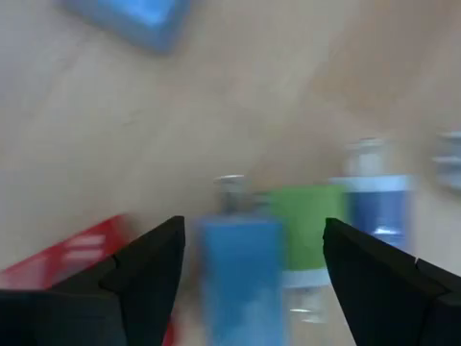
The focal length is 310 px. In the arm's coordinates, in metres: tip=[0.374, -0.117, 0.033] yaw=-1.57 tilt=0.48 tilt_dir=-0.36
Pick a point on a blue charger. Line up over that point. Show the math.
Blue charger: pixel (240, 279)
Where the gripper would land: (252, 230)
Gap right in the image ~ -0.005 m
Gap up in the image ~ -0.016 m
Image right, in the arm's axes = (cos(yaw), sin(yaw)) = (cos(-1.57), sin(-1.57)) = (0.001, -1.000)
Image up, in the arm's axes = (-sin(yaw), cos(yaw)) = (1.000, 0.001)
Move = gap right * image right + gap up * image up = -0.005 * (0.001, -1.000) + (-0.016) * (1.000, 0.001) = (-0.016, 0.005) m
Goal = tip + move = (0.374, -0.117) + (-0.016, 0.005) = (0.358, -0.112) m
Length of the move = sqrt((-0.016)**2 + 0.005**2) = 0.017 m
Lined up already (within 0.02 m)? 0.017 < 0.02, so yes
